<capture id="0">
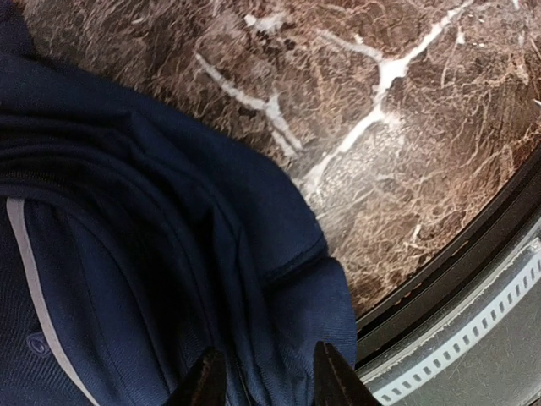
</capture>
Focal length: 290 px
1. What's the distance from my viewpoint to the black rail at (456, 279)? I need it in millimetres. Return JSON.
{"answer_mm": 173}
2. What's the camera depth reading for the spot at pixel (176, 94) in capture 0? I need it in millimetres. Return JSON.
{"answer_mm": 130}
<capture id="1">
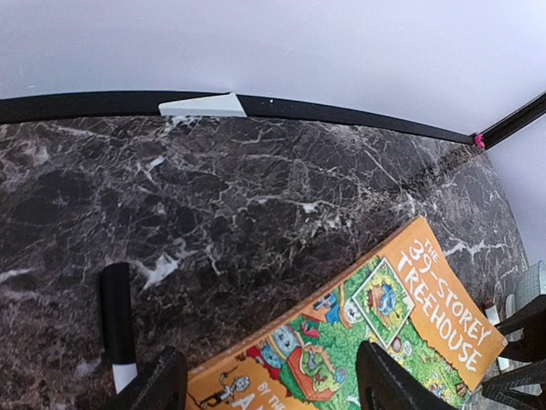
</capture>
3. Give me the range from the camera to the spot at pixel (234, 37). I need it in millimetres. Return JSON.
{"answer_mm": 158}
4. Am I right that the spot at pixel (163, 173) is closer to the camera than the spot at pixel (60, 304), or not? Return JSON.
{"answer": false}
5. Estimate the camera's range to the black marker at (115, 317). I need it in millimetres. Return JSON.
{"answer_mm": 100}
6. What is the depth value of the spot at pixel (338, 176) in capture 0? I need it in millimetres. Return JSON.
{"answer_mm": 146}
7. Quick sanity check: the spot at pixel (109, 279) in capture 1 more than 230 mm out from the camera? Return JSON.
{"answer": false}
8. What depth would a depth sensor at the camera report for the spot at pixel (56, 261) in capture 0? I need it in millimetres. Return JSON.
{"answer_mm": 101}
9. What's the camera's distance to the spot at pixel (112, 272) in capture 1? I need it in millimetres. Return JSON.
{"answer_mm": 105}
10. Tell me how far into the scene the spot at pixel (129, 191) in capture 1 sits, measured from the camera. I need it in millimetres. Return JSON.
{"answer_mm": 132}
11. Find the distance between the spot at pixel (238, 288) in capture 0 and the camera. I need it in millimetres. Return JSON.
{"answer_mm": 129}
